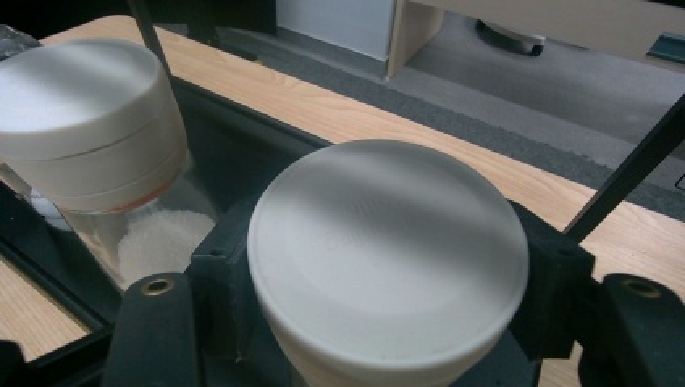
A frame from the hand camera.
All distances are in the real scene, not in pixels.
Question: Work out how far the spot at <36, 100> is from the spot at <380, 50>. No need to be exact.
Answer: About 1600 mm

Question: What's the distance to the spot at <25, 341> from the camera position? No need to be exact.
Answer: About 196 mm

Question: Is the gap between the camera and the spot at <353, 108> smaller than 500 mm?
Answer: Yep

